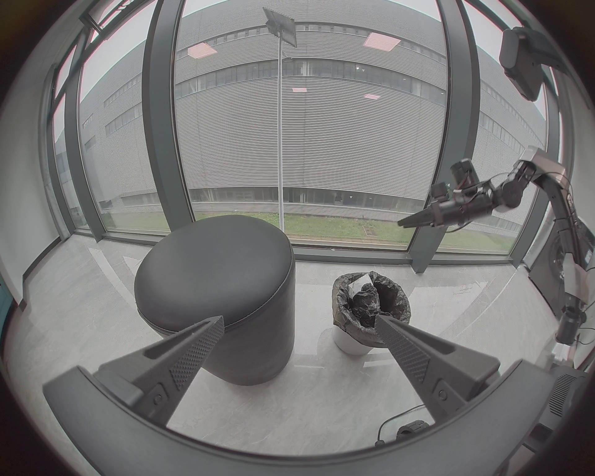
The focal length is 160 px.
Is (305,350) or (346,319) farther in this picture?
(305,350)

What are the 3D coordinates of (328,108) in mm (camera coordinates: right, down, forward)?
(132, -567, 574)

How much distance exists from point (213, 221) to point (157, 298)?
0.227 metres

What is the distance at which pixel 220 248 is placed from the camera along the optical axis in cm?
27.6

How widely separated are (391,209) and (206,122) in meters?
1.066

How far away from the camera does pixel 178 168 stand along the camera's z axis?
28.23 inches

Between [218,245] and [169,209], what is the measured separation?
2.388 ft

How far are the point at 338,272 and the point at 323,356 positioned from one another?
0.452m

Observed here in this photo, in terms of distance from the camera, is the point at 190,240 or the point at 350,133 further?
the point at 350,133

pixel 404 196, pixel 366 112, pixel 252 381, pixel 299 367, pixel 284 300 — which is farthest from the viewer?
pixel 404 196

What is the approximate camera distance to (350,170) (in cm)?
71.7

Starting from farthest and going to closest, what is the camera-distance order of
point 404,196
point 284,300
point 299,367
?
point 404,196, point 299,367, point 284,300

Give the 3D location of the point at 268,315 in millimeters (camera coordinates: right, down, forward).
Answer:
(-41, 107, 214)

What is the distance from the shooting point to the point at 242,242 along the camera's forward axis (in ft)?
0.963

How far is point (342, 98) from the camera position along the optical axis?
1.787 ft

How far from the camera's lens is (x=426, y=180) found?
688 millimetres

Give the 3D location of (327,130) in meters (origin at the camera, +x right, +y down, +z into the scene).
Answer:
(0.132, -0.485, 0.628)

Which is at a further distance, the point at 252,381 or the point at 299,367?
the point at 299,367

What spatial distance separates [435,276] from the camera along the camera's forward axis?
804 mm

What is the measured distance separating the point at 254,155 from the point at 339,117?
42.7cm

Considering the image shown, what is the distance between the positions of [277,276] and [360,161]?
2.286ft

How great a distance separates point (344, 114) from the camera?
22.91 inches

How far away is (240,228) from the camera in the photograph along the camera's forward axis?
333 mm
